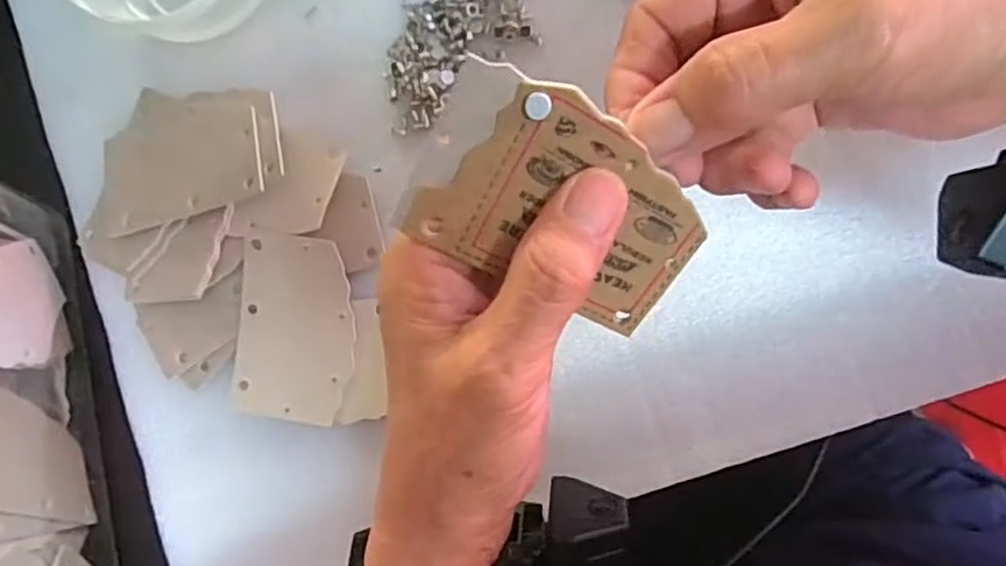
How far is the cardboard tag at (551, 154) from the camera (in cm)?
20.2
